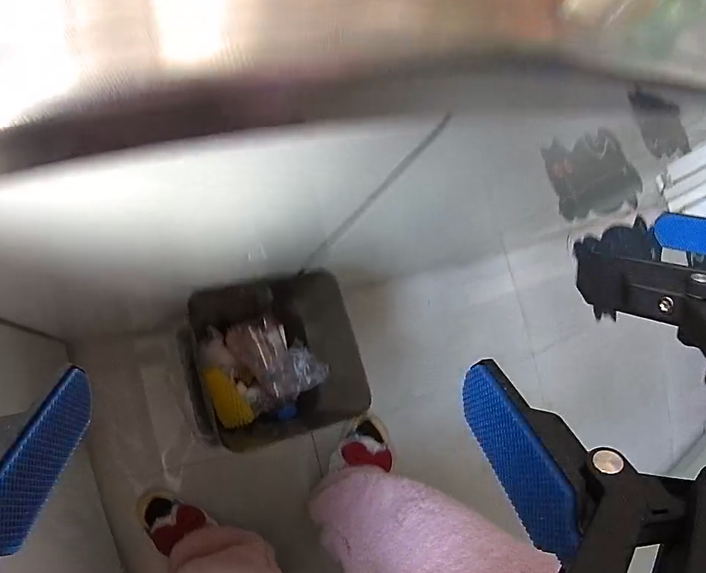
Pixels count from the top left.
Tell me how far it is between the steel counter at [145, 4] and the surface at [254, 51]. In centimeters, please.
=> ~3.3 cm
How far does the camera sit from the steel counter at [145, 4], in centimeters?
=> ~9.2 cm
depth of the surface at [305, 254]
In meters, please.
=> ~0.506 m
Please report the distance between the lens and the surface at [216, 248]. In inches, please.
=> ~15.0 in
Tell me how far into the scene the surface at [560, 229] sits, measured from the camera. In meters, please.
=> ~1.213 m
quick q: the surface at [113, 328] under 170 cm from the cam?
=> Yes
